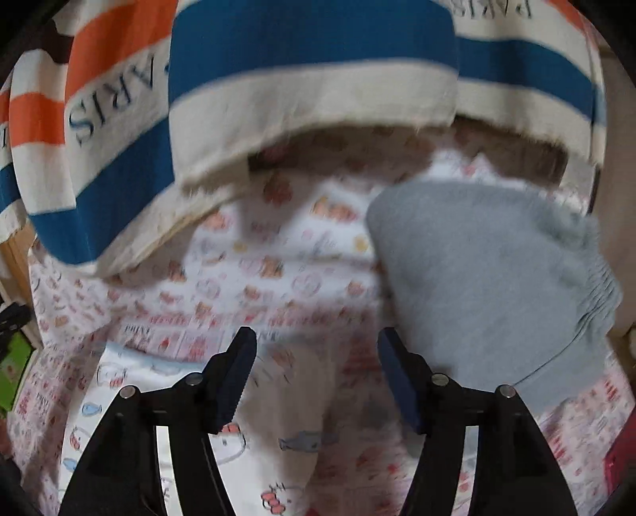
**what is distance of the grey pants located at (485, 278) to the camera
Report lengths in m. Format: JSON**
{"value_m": 0.144}

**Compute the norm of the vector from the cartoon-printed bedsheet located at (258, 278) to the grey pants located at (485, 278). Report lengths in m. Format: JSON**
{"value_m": 0.240}

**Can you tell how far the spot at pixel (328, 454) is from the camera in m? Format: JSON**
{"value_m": 0.147}

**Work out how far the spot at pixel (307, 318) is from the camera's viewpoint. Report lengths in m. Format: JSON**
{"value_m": 0.269}

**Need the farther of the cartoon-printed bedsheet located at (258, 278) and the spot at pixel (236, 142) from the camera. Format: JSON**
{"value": "cartoon-printed bedsheet located at (258, 278)"}

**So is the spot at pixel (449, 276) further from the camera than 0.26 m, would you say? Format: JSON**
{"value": false}

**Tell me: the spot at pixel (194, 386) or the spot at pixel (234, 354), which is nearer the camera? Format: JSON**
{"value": "spot at pixel (194, 386)"}

